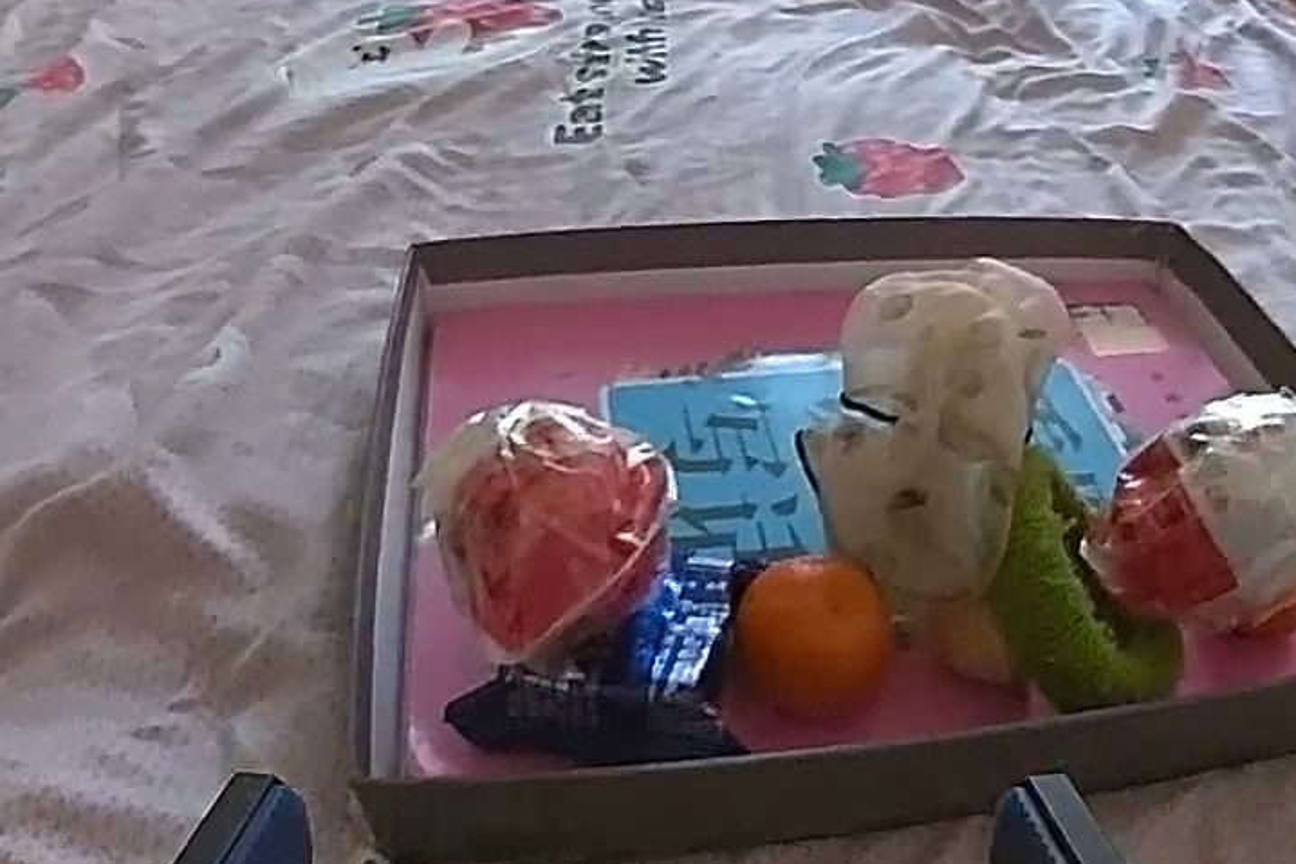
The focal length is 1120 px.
I need to know whether the orange at (x=814, y=639) is too wide for fingers that open to 1 inch. Is it? Answer yes or no. -> Yes
Measured from the orange at (x=814, y=639), is the shallow grey tray at (x=814, y=792) up or down in the camera frame? -> Down
